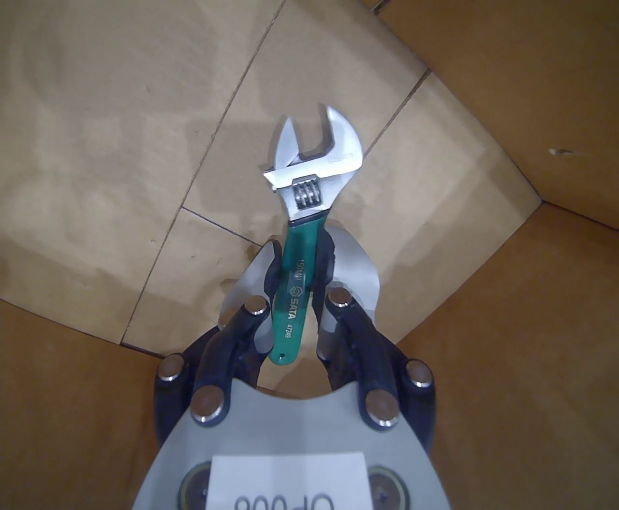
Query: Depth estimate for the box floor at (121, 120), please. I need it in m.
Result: about 0.090 m
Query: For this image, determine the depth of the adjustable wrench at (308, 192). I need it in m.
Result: about 0.108 m
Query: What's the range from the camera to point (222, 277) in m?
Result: about 0.132 m
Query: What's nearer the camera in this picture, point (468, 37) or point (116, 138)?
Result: point (468, 37)
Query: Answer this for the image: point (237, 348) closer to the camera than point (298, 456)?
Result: no
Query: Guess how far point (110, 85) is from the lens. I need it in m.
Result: about 0.083 m
